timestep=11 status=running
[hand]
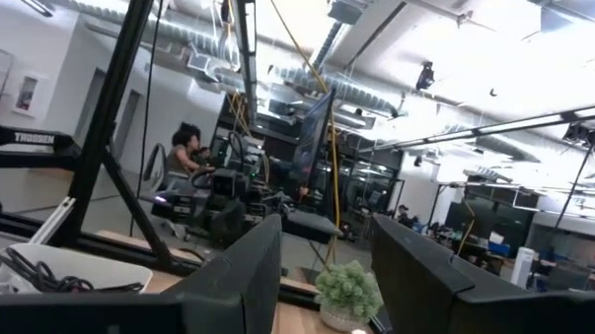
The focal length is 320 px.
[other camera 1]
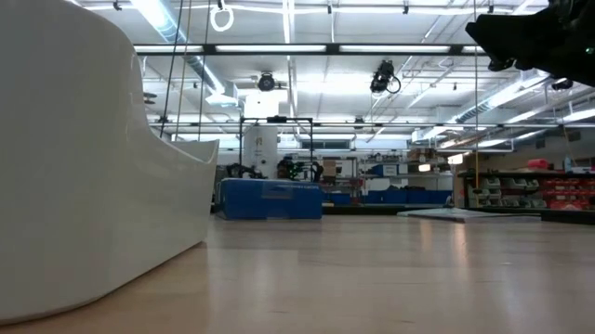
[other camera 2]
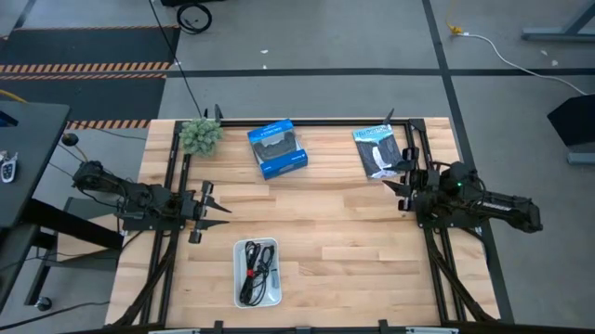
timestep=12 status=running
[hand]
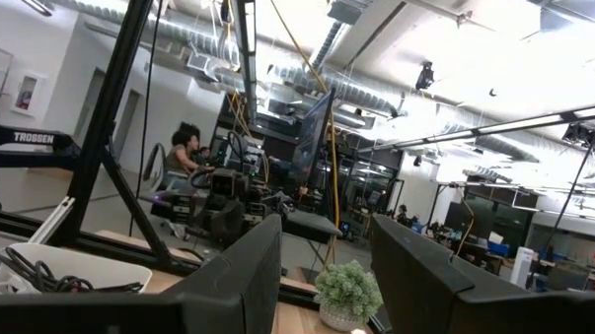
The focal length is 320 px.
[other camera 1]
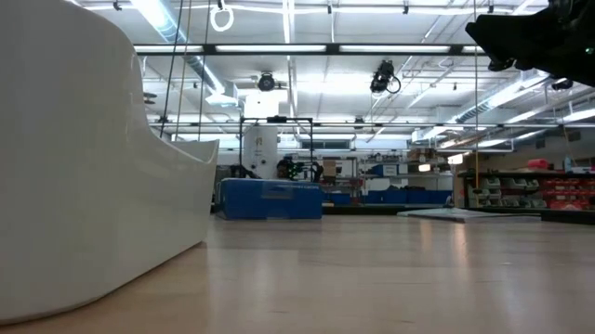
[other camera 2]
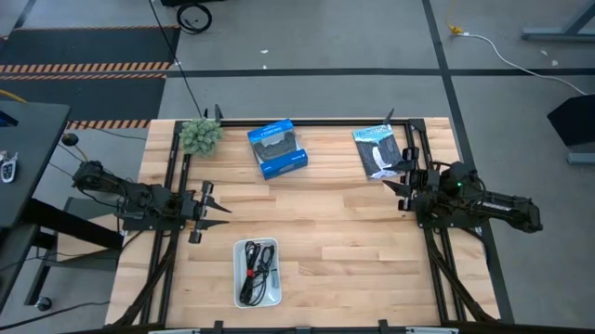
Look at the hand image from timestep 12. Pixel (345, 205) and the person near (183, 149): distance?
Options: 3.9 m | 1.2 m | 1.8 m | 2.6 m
2.6 m
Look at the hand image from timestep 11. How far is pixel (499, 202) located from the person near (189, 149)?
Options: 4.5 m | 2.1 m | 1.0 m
4.5 m
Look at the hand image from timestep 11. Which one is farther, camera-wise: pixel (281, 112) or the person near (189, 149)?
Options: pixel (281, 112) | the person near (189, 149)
pixel (281, 112)
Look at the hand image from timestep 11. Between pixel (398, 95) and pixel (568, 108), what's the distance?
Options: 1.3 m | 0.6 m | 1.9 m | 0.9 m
1.9 m
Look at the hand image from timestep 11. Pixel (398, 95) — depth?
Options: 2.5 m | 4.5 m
4.5 m
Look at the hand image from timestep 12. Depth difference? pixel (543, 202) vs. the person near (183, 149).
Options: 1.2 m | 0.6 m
1.2 m
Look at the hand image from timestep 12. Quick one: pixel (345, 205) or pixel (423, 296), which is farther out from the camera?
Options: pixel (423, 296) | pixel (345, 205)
pixel (345, 205)
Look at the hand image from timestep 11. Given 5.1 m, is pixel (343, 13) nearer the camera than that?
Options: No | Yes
Yes
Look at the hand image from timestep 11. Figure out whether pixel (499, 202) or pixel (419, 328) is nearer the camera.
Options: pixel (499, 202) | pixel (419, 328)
pixel (419, 328)
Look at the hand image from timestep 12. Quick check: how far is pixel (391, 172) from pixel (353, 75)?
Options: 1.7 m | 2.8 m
1.7 m
